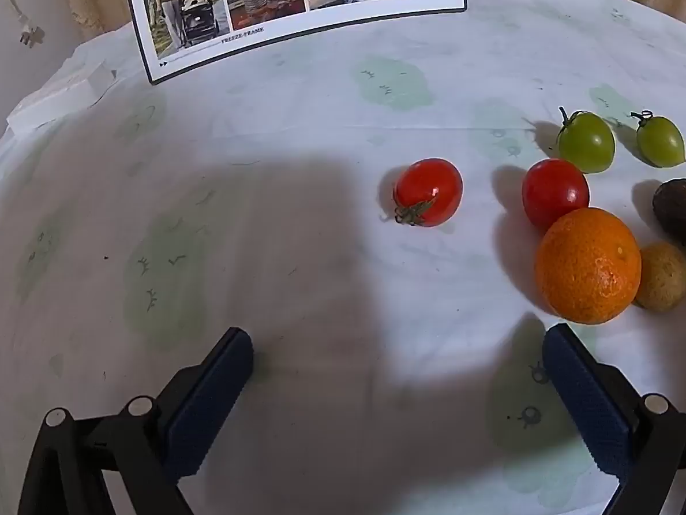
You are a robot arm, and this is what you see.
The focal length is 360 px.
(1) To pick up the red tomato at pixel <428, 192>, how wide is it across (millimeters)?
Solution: Best guess: 25 mm.
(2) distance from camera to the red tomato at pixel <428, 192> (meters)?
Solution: I'd say 0.123 m.
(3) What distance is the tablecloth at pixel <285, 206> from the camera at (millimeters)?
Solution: It's 145 mm away.
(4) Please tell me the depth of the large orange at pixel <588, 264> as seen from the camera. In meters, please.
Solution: Estimated at 0.096 m.
